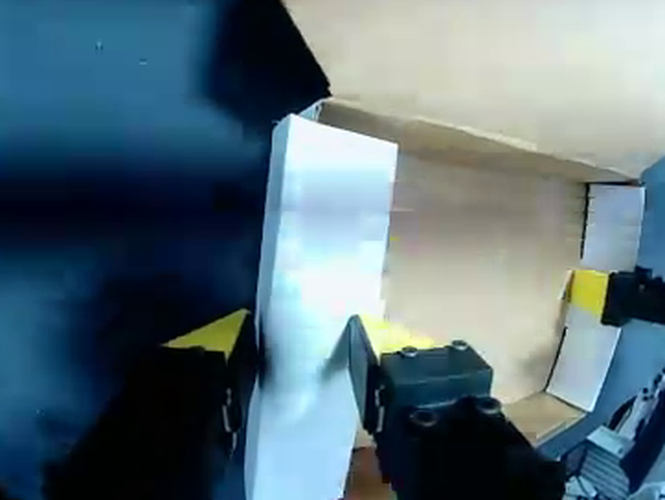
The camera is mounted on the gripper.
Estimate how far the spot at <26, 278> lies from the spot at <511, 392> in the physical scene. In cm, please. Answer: Just about 23.7cm.
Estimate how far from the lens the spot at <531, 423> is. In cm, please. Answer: 18.3cm.
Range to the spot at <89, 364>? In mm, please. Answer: It's roughly 114mm from the lens.
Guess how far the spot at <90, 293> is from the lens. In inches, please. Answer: That's 4.3in.
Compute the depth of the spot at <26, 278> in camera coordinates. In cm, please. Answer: The camera is 10.0cm from the spot at <26, 278>.
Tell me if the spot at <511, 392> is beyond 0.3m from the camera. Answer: No
